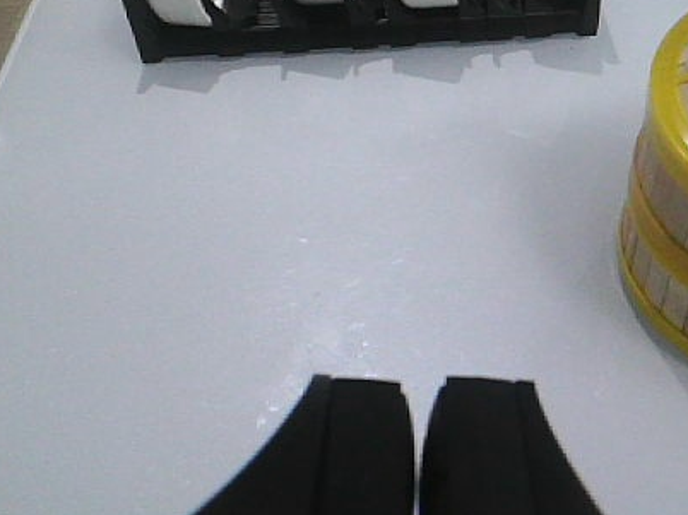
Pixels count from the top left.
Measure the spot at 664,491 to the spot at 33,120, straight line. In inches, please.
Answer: 22.1
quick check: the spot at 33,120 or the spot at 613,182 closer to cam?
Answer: spot at 613,182
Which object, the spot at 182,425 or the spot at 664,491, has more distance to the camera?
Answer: spot at 182,425
